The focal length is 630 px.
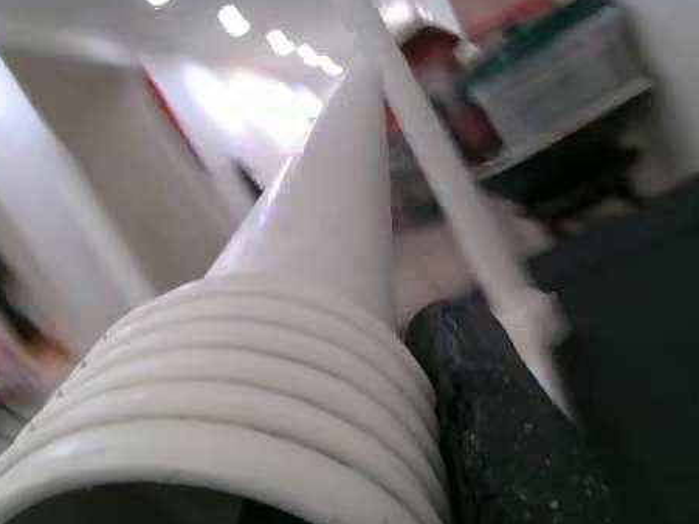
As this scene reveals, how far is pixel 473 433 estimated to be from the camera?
64 millimetres

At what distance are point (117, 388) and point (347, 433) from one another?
0.085 feet

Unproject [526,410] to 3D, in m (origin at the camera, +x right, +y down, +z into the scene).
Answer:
(0.019, 0.016, 0.066)

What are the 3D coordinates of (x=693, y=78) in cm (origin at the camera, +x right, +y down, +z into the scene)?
(49.9, -26.6, 90.6)

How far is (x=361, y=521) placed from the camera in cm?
5.7

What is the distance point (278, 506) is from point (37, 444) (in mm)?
28

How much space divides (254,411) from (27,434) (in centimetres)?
2.6

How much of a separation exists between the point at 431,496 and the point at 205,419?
24mm

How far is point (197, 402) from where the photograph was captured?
6.3 centimetres

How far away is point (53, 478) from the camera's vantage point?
0.201 ft

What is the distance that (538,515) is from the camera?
0.060m

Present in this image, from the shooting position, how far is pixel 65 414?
0.067 metres

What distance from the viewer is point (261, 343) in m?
0.067

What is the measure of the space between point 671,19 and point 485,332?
100.9 centimetres

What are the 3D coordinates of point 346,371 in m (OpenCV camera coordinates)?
(0.000, 0.011, 0.065)

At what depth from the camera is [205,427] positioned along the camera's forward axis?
62 mm

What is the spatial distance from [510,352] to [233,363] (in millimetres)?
34

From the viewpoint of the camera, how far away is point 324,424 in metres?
0.062
